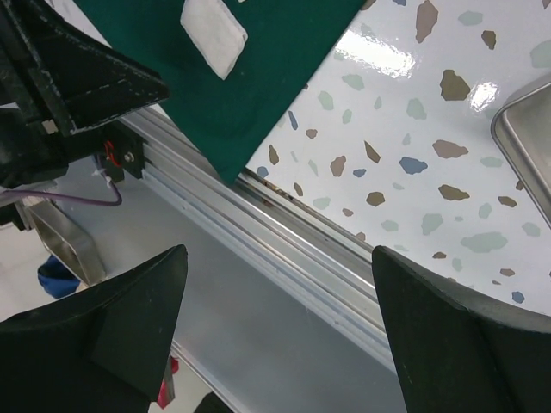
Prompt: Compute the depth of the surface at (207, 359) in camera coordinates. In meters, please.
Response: 0.684 meters

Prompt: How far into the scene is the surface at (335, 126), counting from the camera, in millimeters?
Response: 258 millimeters

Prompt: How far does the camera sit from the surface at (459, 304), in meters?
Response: 0.082 meters

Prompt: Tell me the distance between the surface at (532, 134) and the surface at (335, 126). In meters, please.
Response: 0.124 meters

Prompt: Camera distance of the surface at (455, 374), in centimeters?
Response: 7.8 centimeters

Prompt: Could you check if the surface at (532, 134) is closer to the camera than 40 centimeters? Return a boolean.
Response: True

